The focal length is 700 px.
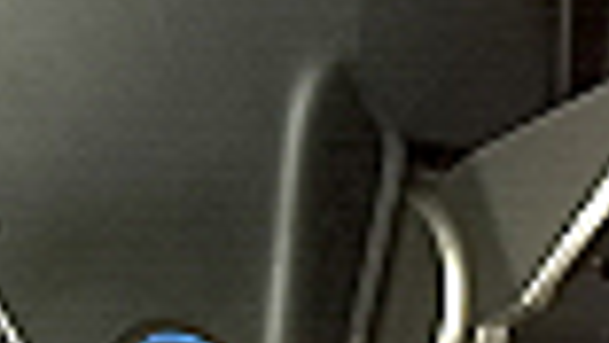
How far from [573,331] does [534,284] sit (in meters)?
0.060

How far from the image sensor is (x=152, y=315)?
32.0 centimetres

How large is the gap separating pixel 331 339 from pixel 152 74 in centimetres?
15.3

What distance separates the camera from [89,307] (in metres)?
0.304

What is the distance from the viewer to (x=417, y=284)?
326mm

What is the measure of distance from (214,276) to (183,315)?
24mm

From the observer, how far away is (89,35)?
30.4 cm

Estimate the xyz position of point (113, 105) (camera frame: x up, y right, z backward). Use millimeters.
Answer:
(29, -85, -309)

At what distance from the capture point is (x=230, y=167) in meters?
0.338

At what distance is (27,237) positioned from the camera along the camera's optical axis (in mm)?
290

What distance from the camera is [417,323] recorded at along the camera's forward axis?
0.323 meters

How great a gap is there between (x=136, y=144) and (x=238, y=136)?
0.051 m

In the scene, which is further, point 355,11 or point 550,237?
point 355,11

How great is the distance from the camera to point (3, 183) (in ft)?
0.935

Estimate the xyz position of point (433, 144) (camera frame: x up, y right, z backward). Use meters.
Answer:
(0.015, 0.078, -0.437)

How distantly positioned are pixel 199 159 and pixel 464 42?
0.659ft

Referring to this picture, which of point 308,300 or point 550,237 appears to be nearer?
point 550,237

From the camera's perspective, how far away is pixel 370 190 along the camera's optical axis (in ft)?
1.100

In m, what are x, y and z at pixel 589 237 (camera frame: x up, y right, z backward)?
(-0.026, 0.110, -0.277)
